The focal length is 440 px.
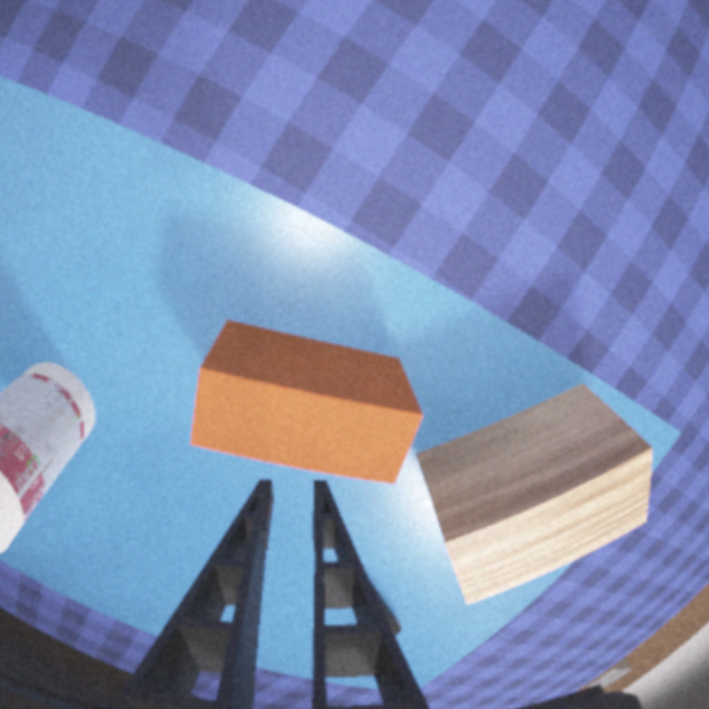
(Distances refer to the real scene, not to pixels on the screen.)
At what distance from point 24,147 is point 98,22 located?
76 mm

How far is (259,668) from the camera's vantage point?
1.155 ft

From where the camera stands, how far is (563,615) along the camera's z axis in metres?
0.359

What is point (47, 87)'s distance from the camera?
0.512ft

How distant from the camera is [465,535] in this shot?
188mm

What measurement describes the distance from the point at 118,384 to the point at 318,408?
128 mm

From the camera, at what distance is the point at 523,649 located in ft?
1.242

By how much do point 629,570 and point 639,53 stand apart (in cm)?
43.1

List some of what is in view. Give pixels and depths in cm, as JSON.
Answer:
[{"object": "block", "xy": [304, 404], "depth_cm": 16.9}]

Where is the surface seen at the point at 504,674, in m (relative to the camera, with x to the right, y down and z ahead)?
(0.176, 0.374, 0.402)

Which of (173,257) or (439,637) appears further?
(439,637)

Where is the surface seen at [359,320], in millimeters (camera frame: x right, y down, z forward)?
(2, -17, 219)

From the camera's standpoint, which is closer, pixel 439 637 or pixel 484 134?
pixel 484 134

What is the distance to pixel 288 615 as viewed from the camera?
313 millimetres

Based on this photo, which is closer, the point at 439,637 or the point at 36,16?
the point at 36,16

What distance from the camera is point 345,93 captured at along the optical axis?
176mm

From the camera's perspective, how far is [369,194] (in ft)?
0.642

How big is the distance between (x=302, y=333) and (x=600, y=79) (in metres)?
0.211
